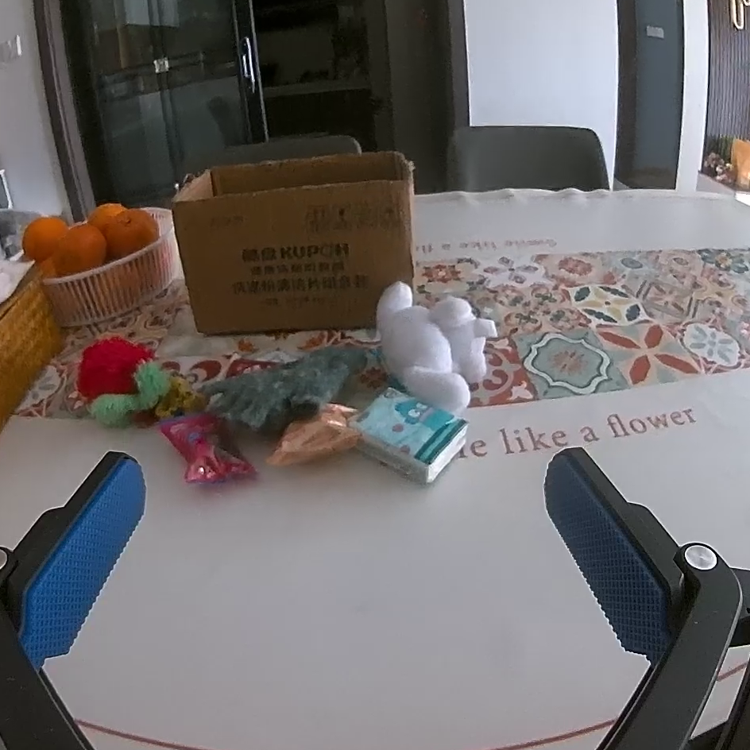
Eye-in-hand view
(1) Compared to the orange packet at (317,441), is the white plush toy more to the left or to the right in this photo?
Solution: right
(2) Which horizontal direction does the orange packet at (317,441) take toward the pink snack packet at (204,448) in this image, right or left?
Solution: left
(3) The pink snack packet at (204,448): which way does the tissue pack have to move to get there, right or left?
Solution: left
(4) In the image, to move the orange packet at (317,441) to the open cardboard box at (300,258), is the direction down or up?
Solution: up
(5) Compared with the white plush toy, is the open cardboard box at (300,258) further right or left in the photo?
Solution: left
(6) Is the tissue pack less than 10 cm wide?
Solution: yep
